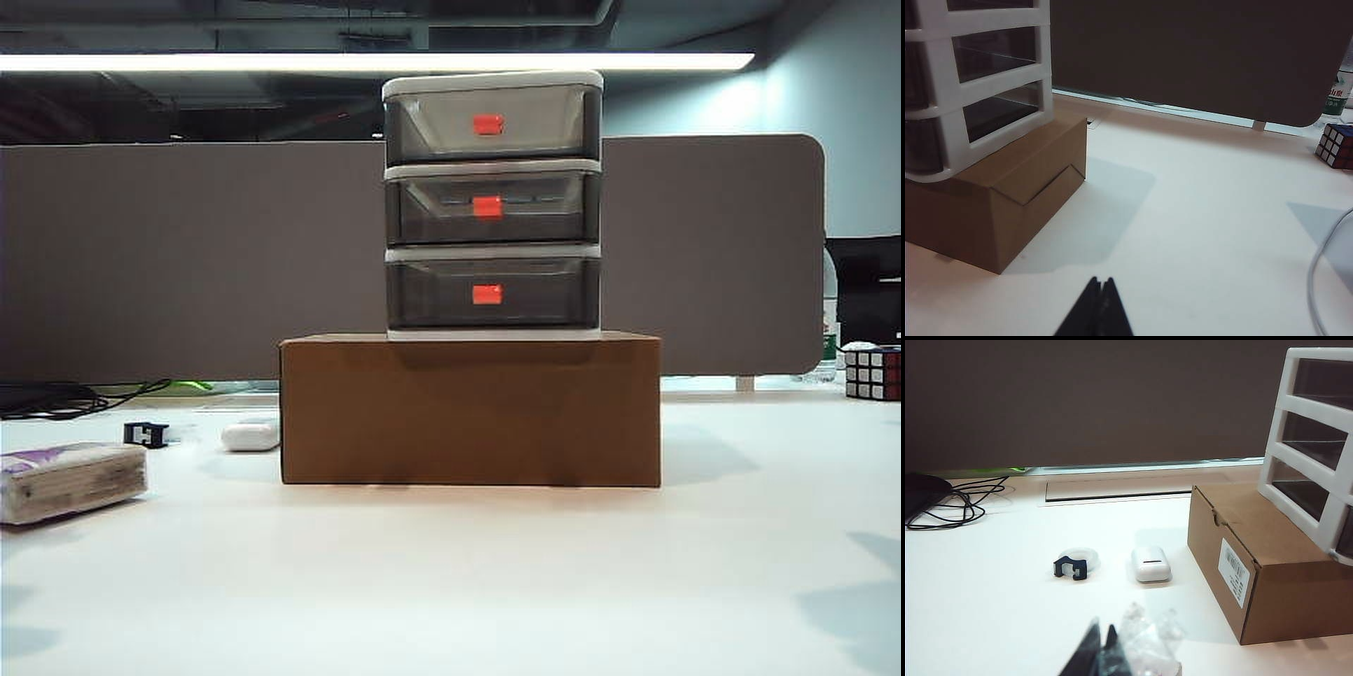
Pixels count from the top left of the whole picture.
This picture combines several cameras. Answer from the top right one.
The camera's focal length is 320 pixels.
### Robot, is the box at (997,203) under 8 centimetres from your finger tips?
no

